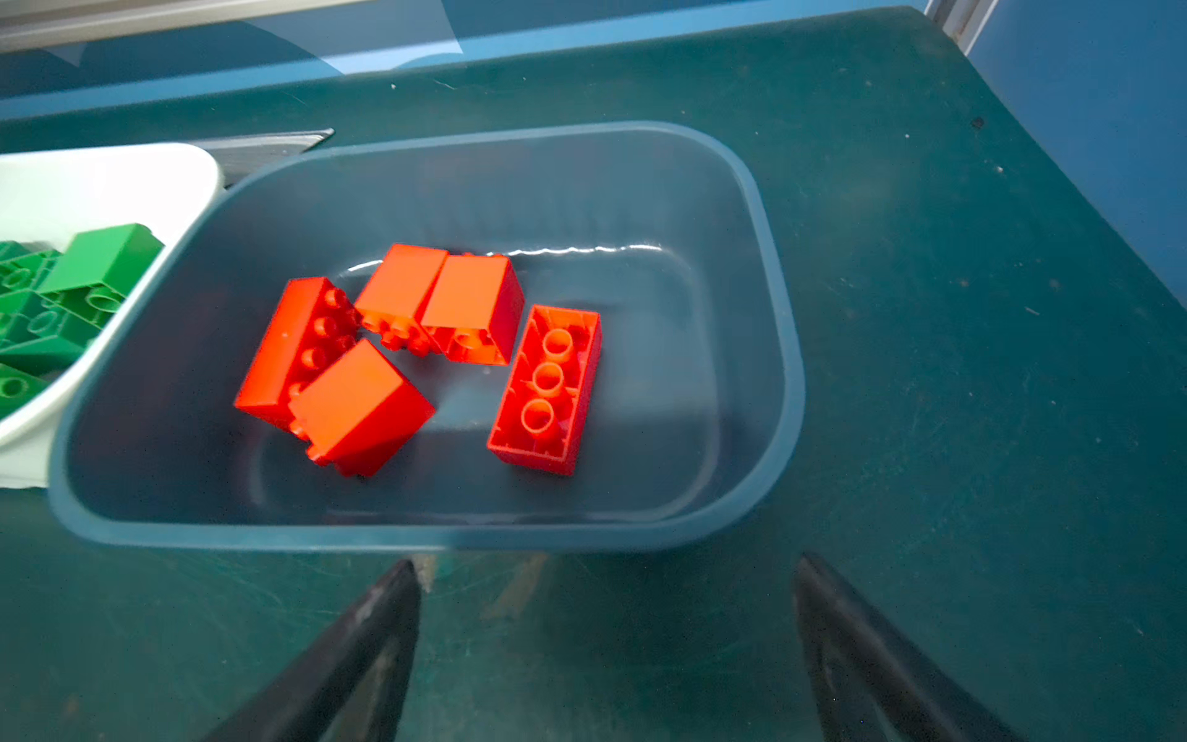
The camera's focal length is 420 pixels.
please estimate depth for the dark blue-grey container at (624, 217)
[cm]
21.7
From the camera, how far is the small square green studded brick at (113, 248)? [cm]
20.4
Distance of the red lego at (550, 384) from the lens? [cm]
18.0
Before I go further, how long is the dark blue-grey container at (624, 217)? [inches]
9.4
